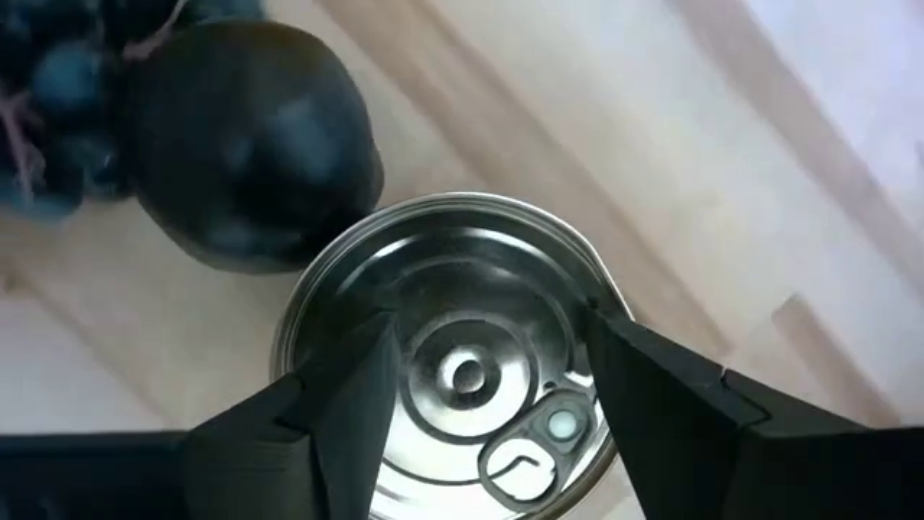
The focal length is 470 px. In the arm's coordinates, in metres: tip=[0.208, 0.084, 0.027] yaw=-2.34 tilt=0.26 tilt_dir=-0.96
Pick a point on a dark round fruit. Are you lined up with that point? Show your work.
Dark round fruit: at (251, 163)
Spot straight below the gripper: (504, 336)
Error right in the picture ≈ -0.052 m
Error up in the picture ≈ 0.038 m
Picture right, in the arm's axes = (cos(yaw), sin(yaw)) = (cos(-2.34), sin(-2.34)) = (-0.696, -0.718)
Picture up, in the arm's axes = (-sin(yaw), cos(yaw)) = (0.718, -0.696)
Move = error right × picture right + error up × picture up = -0.052 × (-0.696, -0.718) + 0.038 × (0.718, -0.696) = (0.063, 0.011) m
Target = tip + move = (0.208, 0.084) + (0.063, 0.011) = (0.271, 0.095) m
Distance to move = √(0.063² + 0.011²) = 0.064 m
Lined up (within 0.02 m)? 0.064 ≥ 0.02, so no
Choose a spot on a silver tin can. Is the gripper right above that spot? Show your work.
Silver tin can: at (501, 449)
Spot straight below the gripper: (504, 336)
Error right in the picture ≈ 0.000 m
Error up in the picture ≈ -0.027 m
Picture right, in the arm's axes = (cos(yaw), sin(yaw)) = (cos(-2.34), sin(-2.34)) = (-0.696, -0.718)
Picture up, in the arm's axes = (-sin(yaw), cos(yaw)) = (0.718, -0.696)
Move = error right × picture right + error up × picture up = 0.000 × (-0.696, -0.718) + (-0.027) × (0.718, -0.696) = (-0.019, 0.019) m
Target = tip + move = (0.208, 0.084) + (-0.019, 0.019) = (0.189, 0.103) m
Distance to move = √((-0.019)² + 0.019²) = 0.027 m
Lined up (within 0.02 m)? 0.027 ≥ 0.02, so no
